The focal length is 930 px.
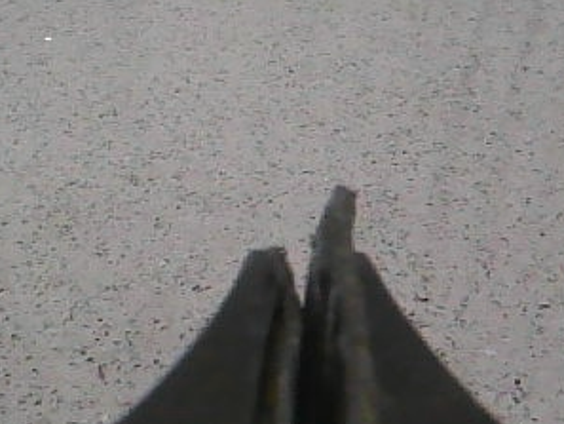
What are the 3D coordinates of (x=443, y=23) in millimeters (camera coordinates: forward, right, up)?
(565, 100, 116)

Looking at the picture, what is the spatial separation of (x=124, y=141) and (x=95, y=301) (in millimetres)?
115

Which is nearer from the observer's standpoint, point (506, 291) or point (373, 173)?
point (506, 291)

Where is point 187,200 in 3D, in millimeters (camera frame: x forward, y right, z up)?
(430, -43, 5)

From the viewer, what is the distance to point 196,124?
0.48 m

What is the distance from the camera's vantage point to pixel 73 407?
33.7 centimetres

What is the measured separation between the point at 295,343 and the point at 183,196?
324 mm

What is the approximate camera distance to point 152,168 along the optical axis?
45.1 centimetres

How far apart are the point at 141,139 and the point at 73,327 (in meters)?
0.13

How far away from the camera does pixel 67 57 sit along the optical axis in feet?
1.78

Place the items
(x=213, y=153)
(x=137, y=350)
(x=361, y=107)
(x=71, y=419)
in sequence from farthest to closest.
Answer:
(x=361, y=107) → (x=213, y=153) → (x=137, y=350) → (x=71, y=419)

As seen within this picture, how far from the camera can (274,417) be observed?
0.09 meters

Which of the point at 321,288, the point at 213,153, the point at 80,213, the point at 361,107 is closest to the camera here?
the point at 321,288

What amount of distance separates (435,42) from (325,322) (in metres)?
0.46

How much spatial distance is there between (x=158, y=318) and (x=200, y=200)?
2.98 inches

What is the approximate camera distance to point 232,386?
86mm

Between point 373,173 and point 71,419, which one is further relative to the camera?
point 373,173

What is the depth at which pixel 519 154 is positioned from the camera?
450 mm

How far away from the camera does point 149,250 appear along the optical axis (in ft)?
1.32

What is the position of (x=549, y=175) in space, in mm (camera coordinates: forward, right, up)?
(436, 126, 17)

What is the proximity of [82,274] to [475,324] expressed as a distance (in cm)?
16.0

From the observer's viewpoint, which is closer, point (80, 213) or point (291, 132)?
point (80, 213)

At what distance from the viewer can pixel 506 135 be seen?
464 millimetres
